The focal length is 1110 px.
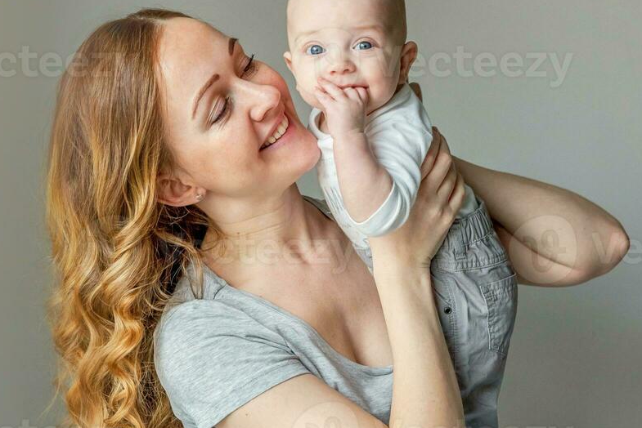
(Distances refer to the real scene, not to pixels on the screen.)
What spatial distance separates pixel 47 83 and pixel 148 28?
2.09 feet

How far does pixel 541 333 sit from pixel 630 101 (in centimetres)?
58

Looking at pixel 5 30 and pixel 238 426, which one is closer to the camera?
pixel 238 426

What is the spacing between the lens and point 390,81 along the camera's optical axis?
147 cm

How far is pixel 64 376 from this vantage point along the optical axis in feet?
5.76

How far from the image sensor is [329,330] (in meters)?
1.54

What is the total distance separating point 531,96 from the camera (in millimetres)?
2566

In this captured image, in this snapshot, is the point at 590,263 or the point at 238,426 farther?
the point at 590,263

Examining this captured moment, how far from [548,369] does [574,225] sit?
3.37ft

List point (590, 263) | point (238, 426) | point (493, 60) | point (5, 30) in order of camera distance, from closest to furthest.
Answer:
point (238, 426), point (590, 263), point (5, 30), point (493, 60)

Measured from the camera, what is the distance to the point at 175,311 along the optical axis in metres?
1.52

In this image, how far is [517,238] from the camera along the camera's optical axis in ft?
5.58

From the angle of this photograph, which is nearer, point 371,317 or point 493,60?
point 371,317

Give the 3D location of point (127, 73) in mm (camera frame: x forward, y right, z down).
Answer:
(1503, -256, -187)

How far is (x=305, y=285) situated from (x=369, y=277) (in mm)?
139

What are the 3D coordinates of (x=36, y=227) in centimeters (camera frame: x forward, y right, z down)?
(202, -51, 3)

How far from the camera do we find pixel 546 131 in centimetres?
257

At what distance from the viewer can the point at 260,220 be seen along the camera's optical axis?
160cm

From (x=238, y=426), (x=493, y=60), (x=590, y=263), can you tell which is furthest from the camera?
(x=493, y=60)

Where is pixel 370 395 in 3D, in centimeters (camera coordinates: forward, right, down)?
(150, 7, 25)

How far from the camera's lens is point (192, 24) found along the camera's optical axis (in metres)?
1.55

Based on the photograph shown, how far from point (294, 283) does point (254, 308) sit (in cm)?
9

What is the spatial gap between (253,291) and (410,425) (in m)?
0.32
